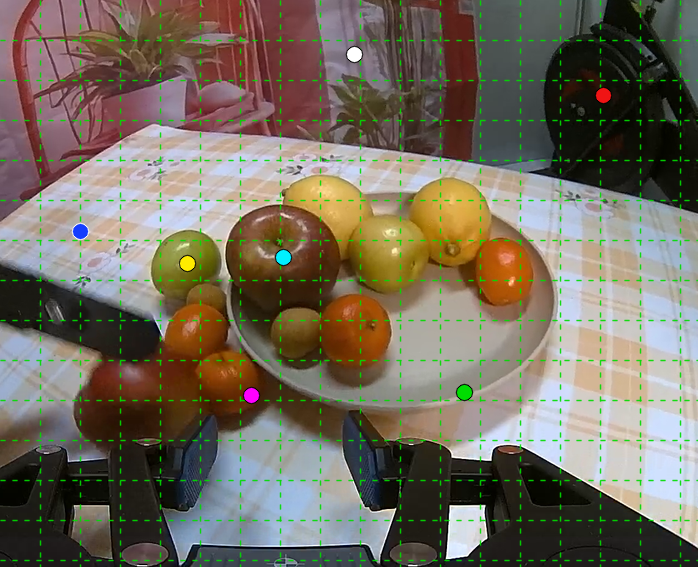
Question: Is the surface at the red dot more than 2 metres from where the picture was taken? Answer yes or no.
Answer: no

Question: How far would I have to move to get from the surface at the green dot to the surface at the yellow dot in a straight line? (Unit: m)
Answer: About 0.183 metres, straight-line.

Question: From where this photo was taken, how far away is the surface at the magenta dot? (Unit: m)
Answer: Its depth is about 0.214 metres.

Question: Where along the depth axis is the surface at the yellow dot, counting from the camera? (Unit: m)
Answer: It's 0.275 metres away.

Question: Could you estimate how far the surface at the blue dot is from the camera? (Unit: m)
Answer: It's roughly 0.389 metres from the lens.

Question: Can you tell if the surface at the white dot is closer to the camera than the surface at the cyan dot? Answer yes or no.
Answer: no

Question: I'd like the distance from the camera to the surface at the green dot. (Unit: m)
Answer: Somewhere near 0.205 metres.

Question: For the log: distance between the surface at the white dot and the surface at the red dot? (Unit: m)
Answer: roughly 0.741 metres

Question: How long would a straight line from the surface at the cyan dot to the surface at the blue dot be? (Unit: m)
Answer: 0.276 metres

